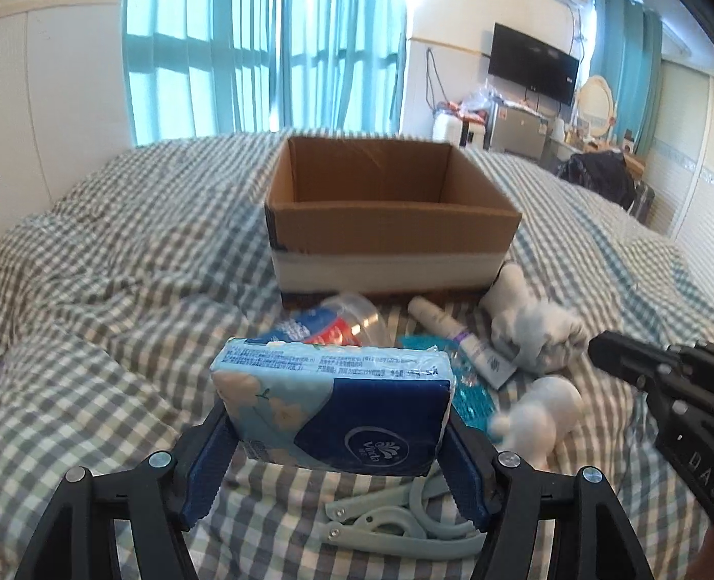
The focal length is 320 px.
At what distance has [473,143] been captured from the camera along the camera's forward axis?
1.701 m

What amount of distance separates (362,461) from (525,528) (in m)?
0.059

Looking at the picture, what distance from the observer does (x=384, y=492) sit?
0.153 m

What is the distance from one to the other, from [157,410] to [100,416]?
0.050 metres

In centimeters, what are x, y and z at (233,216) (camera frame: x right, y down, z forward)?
(-15.4, -9.5, 36.7)

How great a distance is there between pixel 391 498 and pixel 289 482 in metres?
0.061

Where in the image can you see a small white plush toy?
(537, 418)

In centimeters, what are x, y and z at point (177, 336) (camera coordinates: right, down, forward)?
(-15.0, 3.7, 23.2)

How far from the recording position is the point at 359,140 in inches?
14.16

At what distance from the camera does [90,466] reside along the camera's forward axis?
109mm

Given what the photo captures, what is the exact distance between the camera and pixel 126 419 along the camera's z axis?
0.159 metres

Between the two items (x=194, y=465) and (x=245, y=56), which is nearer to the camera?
(x=194, y=465)

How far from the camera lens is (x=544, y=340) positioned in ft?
0.668

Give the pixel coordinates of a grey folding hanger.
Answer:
[397, 521]

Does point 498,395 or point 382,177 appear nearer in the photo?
point 498,395

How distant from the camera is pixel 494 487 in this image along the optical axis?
0.063 m

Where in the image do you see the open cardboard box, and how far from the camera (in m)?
(386, 227), 0.237 m

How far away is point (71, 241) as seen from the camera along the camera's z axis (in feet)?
1.021

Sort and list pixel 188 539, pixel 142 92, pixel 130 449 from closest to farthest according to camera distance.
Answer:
pixel 188 539 → pixel 130 449 → pixel 142 92

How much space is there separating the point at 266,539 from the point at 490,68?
97.49 inches
